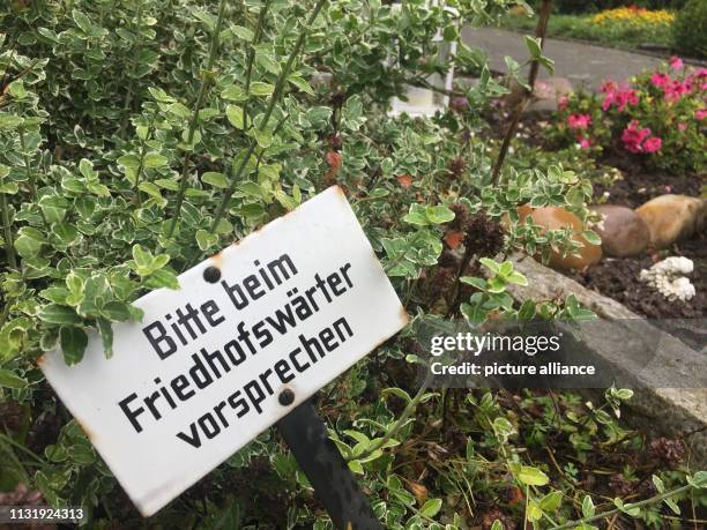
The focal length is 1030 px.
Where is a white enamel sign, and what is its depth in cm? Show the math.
Location: (230, 350)
Edges: (98, 447), (369, 246)
Apparent span = √((369 - 98)² + (447 - 246)²) = 337 px
Real span ≈ 22.3 cm
Distance = focal length · real span / apparent span = 1030 · 22.3 / 337 = 68.2 cm
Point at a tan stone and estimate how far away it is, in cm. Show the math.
Location: (559, 223)
Edges: (527, 206), (592, 265)
Apparent span = √((592 - 527)² + (265 - 206)²) = 88 px
Real span ≈ 10.8 cm
Distance = focal length · real span / apparent span = 1030 · 10.8 / 88 = 126.4 cm
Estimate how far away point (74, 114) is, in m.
0.948
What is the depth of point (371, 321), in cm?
71.5
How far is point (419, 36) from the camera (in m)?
0.947
